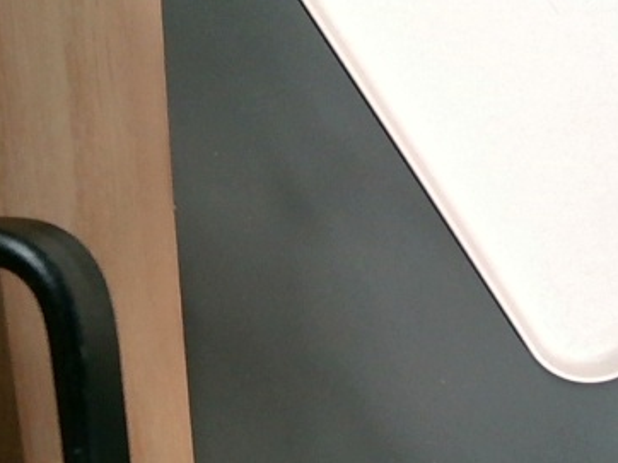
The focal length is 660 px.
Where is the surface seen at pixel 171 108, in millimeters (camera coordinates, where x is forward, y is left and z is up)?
(400, 81, 72)

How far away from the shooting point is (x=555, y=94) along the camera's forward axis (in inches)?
13.41

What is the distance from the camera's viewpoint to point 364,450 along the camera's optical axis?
1.334 feet

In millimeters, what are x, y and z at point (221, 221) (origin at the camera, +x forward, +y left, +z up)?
(405, 53, 6)

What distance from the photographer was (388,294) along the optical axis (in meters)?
0.385

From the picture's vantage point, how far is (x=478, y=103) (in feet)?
1.153

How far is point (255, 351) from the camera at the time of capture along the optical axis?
0.415 meters

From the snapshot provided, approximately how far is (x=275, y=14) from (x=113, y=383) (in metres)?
0.297

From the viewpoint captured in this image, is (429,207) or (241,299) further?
(241,299)

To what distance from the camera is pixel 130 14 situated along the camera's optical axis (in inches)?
8.26

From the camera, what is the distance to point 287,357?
16.12 inches

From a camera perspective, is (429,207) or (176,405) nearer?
(176,405)

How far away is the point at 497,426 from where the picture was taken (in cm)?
38.1

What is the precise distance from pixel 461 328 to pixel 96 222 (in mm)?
251

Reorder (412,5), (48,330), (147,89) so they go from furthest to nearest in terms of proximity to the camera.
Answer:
(412,5), (147,89), (48,330)

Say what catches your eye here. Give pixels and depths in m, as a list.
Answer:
- dark bar handle (91, 427): 0.110 m

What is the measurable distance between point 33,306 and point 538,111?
0.909 feet

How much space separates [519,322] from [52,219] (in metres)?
0.277
